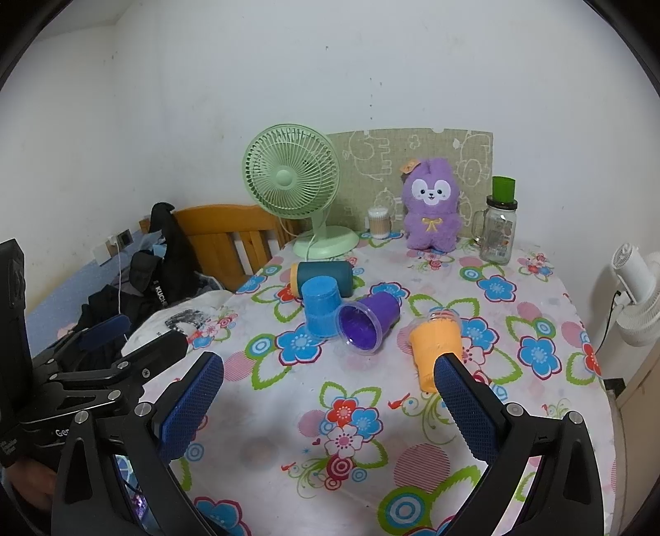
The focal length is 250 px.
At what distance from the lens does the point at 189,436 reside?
7.0 centimetres

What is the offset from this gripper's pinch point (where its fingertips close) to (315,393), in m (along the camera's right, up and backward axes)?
(-0.018, -0.107, -0.175)

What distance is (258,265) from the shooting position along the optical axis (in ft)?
2.994

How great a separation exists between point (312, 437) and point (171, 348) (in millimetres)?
201

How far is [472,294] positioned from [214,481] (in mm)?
490

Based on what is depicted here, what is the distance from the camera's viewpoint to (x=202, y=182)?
0.829 metres

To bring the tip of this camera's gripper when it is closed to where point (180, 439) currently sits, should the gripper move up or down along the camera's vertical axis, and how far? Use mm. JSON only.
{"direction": "down", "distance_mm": 17}

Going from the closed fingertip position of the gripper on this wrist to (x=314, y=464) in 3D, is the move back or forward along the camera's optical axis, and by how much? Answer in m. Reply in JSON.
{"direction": "forward", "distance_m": 0.092}

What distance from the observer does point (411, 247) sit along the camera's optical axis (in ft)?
1.926

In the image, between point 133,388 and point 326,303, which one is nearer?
point 133,388

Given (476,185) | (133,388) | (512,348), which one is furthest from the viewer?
(476,185)

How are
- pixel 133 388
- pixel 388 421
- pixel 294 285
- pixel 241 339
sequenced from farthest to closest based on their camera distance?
pixel 294 285, pixel 241 339, pixel 388 421, pixel 133 388

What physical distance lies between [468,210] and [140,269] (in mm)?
1195

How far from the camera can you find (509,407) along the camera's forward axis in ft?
0.206

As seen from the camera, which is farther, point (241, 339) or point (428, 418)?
point (241, 339)

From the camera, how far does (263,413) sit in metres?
0.285

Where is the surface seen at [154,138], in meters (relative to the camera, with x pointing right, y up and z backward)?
(-0.770, 0.635, -0.792)

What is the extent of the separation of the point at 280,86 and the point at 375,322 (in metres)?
0.673

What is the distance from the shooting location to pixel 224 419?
0.280 m

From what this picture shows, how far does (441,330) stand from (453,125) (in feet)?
1.652

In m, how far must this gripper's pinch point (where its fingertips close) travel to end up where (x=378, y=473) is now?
0.181

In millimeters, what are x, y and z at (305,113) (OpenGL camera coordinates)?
(-62, 460, -581)

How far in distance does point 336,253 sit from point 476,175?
1.358ft

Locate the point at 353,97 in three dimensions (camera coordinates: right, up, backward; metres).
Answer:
(0.063, 0.466, -0.517)

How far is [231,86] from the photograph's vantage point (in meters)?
0.584

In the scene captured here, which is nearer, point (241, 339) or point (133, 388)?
point (133, 388)

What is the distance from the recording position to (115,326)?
0.552ft
